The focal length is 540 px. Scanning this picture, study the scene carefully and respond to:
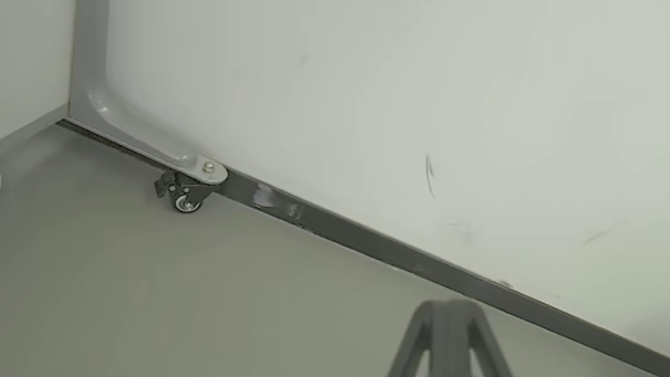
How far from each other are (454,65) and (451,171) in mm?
143

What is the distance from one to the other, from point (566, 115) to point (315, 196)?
0.359 meters

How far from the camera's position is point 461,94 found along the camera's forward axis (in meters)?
0.655

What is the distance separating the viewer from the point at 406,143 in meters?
0.709

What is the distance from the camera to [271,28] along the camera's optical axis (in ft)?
2.236

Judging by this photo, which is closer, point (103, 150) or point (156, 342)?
point (156, 342)

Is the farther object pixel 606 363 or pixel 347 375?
pixel 606 363

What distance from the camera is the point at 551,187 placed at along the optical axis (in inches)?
26.91

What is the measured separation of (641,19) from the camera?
552mm

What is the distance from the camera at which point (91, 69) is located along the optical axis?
721mm

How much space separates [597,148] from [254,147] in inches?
17.72

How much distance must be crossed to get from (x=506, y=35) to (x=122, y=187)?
52.1 centimetres

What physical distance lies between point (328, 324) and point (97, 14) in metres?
0.441

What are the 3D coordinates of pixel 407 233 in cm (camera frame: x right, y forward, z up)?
(10.4, 78.4, -6.5)

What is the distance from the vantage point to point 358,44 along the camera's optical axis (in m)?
0.662

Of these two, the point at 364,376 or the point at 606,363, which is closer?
the point at 364,376

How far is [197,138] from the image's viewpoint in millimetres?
790

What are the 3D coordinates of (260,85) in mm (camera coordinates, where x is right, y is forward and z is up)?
(-88, 724, 127)

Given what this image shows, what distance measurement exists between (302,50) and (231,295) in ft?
0.999

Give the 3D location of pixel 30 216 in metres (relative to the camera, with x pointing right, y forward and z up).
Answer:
(-0.337, 0.688, -0.034)

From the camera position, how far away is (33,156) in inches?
30.06
